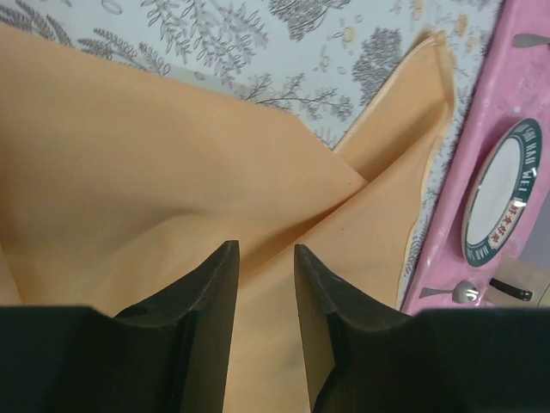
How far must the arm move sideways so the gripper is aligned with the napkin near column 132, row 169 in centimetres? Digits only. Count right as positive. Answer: -6.6
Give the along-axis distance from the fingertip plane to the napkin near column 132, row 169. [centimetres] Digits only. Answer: 4.0
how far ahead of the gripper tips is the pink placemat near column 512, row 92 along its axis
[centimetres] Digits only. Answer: 27.6
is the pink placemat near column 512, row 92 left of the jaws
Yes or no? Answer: no
